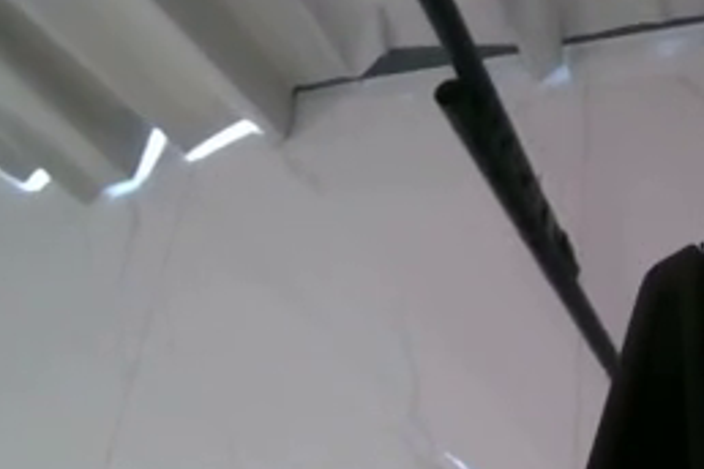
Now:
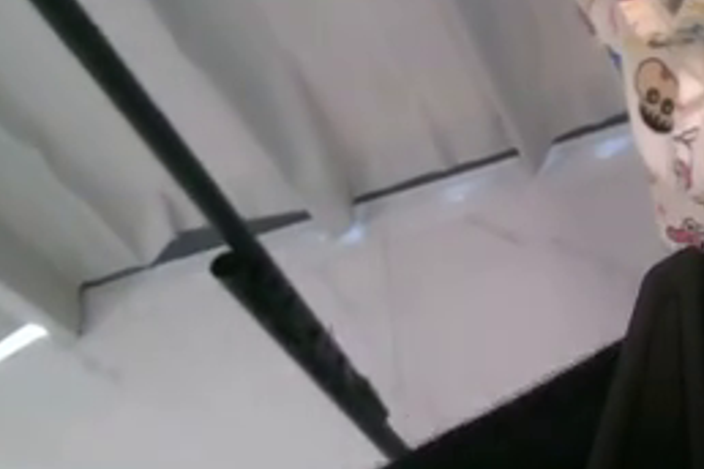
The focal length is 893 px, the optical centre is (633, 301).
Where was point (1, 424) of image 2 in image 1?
[213, 210]
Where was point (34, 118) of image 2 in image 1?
out of view
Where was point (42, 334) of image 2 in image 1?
[254, 130]
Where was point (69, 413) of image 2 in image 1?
[272, 211]
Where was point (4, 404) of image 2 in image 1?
[217, 193]
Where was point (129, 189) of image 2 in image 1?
out of view
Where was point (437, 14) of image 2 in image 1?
out of view
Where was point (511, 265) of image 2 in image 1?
out of view
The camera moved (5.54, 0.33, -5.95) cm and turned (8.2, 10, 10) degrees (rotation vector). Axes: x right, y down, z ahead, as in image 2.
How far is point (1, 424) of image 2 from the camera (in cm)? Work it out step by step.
Same point in image 1: (213, 210)
Lens distortion: too large to triangulate
Estimated depth: about 150.0 cm
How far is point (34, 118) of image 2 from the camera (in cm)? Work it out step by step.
Same point in image 1: out of view, so can't triangulate
Estimated depth: about 137.2 cm
